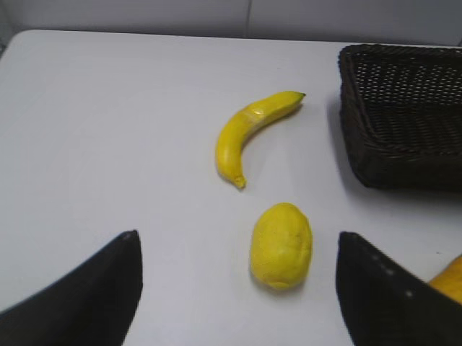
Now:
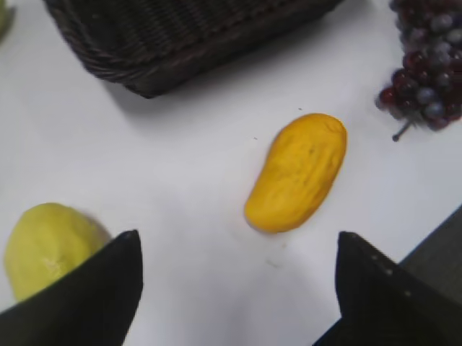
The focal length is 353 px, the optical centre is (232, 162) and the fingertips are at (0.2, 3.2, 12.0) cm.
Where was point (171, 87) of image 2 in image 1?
[387, 185]
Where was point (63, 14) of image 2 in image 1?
[358, 110]
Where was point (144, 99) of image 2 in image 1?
[363, 186]
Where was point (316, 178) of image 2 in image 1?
out of view
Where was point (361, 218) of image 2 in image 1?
out of view
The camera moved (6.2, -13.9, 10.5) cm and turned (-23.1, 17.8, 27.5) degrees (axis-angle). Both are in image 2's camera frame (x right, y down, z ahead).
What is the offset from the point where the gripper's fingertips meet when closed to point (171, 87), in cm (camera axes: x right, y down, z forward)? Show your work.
In image 1: (387, 185)
Lens distortion: small
Corrected for the turn = (387, 185) rotated by (23.1, -17.8, -27.5) degrees = (238, -5)
Parallax in y = -5 - 87 = -92 px
Pixels from centre = -5 - 162 = -167 px
Depth = (focal length * move down - pixels from centre * move ahead) / parallax = (353 * (-13.9) - (-167) * 10.5) / (-92) = (-4906.7 - (-1753.5)) / (-92) = -3153.2 / (-92) = 34.3 cm
Right of the camera = (x - centre x) * depth / focal length = (171 - 232) * 34.3 / 353 = -5.9 cm
Down from the camera = (y - centre y) * depth / focal length = (87 - 162) * 34.3 / 353 = -7.3 cm
From the fingertips = (right, down, depth) - fingertips = (-5.9, -7.3, 34.3) - (0.2, 3.2, 12.0) = (-6.1, -10.5, 22.3) cm
Would closing now pinch that exact spot? no
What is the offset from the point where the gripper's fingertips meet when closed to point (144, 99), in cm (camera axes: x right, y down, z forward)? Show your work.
In image 1: (363, 186)
Lens distortion: small
Corrected for the turn = (363, 186) rotated by (23.1, -17.8, -27.5) degrees = (218, 6)
Parallax in y = 6 - 99 = -93 px
Pixels from centre = 6 - 162 = -156 px
Depth = (focal length * move down - pixels from centre * move ahead) / parallax = (353 * (-13.9) - (-156) * 10.5) / (-93) = (-4906.7 - (-1638)) / (-93) = -3268.7 / (-93) = 35.1 cm
Right of the camera = (x - centre x) * depth / focal length = (144 - 232) * 35.1 / 353 = -8.8 cm
Down from the camera = (y - centre y) * depth / focal length = (99 - 162) * 35.1 / 353 = -6.3 cm
From the fingertips = (right, down, depth) - fingertips = (-8.8, -6.3, 35.1) - (0.2, 3.2, 12.0) = (-9.0, -9.5, 23.1) cm
Would closing now pinch that exact spot? no
